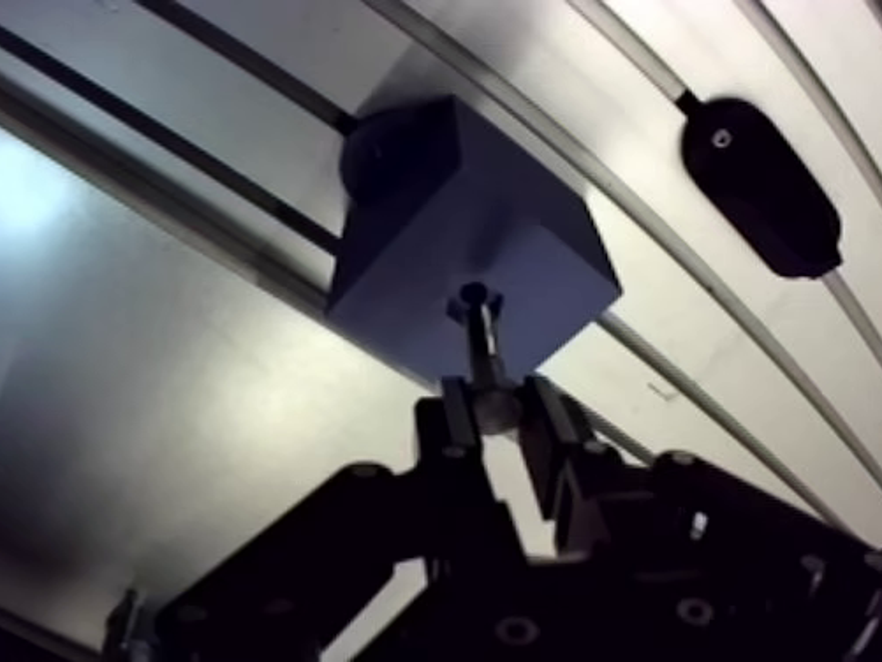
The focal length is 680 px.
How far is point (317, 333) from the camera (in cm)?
31.5
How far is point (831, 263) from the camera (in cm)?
26.1
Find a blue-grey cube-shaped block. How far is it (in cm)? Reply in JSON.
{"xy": [467, 217], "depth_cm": 20.8}
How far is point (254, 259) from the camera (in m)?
0.302
